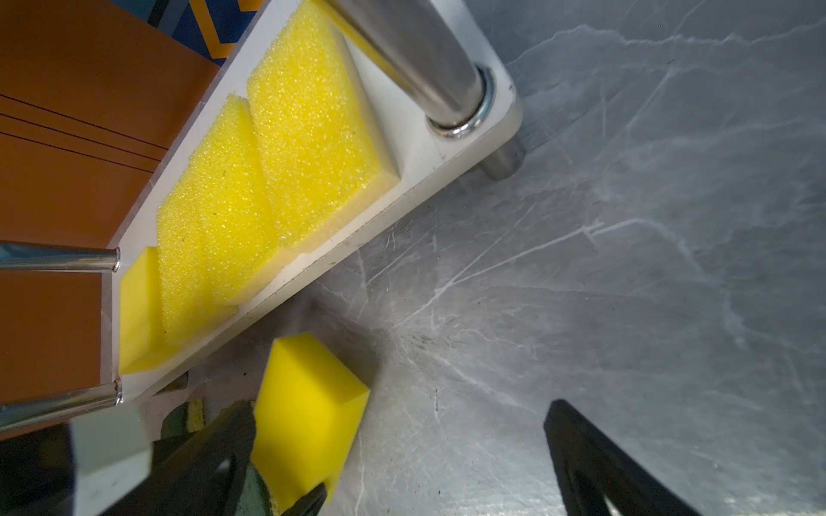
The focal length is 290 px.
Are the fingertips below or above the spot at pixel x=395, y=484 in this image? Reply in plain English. In the image, the fingertips are above the spot at pixel x=395, y=484.
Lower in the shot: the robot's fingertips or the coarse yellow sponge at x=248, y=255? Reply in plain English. The robot's fingertips are lower in the shot.
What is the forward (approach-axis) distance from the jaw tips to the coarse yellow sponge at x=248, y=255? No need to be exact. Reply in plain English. 3 inches.
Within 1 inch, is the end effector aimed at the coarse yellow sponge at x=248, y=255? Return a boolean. False
